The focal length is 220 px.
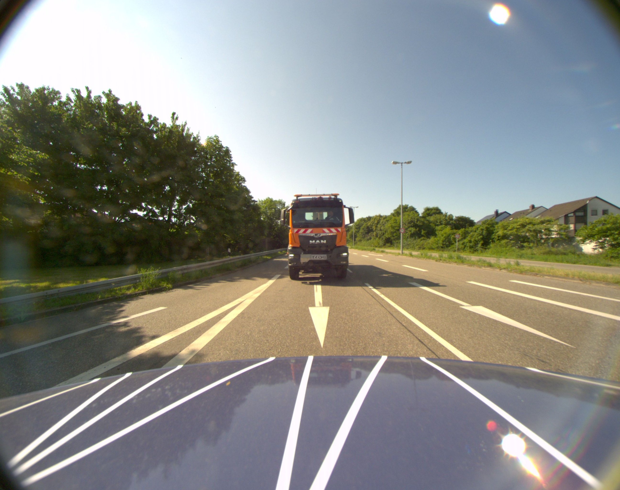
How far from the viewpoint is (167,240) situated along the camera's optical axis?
1982cm

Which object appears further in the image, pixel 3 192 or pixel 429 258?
pixel 429 258

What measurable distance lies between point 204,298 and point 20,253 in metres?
17.6

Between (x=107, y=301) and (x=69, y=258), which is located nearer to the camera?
(x=107, y=301)

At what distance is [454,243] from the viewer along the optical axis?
3807 cm

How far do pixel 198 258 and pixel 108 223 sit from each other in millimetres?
8832

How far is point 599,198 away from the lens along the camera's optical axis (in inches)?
1770

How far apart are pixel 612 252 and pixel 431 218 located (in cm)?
4675

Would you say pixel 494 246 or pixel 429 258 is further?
pixel 494 246

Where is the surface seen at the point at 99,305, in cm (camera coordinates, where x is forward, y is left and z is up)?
(619, 603, -164)

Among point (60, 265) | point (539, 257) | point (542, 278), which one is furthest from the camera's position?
point (539, 257)

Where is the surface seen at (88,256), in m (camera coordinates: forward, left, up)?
(15.54, 15.86, -0.64)

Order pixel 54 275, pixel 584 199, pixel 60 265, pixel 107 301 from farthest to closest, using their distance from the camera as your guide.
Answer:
pixel 584 199, pixel 60 265, pixel 54 275, pixel 107 301

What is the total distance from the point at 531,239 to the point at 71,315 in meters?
38.1

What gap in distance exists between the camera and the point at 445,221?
56607mm

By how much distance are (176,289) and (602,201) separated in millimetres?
76029

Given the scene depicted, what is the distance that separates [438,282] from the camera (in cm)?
864

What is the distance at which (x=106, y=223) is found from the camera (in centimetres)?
1380

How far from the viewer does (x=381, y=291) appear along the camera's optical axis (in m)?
7.39

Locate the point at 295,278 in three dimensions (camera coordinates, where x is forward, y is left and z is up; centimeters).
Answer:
(889, 63, -125)

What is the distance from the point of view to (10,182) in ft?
24.2

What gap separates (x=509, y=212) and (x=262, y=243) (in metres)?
74.3

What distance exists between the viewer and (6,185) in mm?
6819
